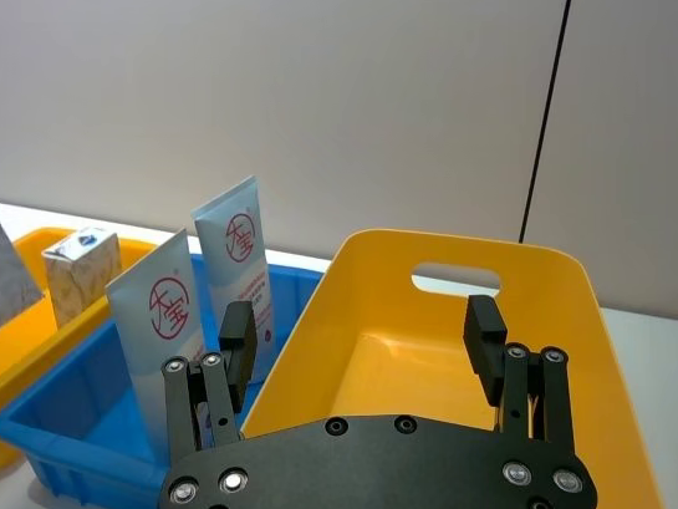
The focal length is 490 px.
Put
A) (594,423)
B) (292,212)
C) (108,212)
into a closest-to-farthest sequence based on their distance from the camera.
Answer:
(594,423) < (292,212) < (108,212)

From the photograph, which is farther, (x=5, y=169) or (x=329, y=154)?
(x=5, y=169)

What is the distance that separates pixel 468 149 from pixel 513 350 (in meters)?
0.36

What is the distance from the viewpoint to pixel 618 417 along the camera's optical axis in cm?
24.3

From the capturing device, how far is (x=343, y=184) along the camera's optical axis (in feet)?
1.82

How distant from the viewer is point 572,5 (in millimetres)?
394

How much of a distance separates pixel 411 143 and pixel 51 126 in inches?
18.83

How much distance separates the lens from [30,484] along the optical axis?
1.132ft

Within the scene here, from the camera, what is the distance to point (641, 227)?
468 millimetres

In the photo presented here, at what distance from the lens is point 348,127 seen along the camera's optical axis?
1.687 feet

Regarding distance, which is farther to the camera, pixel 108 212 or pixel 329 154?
pixel 108 212

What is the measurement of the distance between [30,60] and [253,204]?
1.429 feet

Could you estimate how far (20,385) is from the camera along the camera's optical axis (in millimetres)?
345

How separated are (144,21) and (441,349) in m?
0.46

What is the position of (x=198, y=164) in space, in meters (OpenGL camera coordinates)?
(-0.173, 0.110, -0.604)

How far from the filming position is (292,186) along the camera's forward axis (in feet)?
1.90

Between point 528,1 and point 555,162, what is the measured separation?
5.68 inches

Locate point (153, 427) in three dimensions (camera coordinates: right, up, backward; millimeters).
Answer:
(-119, -111, -311)

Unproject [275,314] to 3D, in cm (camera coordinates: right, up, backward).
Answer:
(-6.1, -5.8, -47.3)

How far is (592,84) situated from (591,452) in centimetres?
31.0

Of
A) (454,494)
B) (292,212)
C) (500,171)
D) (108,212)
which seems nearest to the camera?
(454,494)

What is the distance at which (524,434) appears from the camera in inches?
5.14

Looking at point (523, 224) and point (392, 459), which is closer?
point (392, 459)
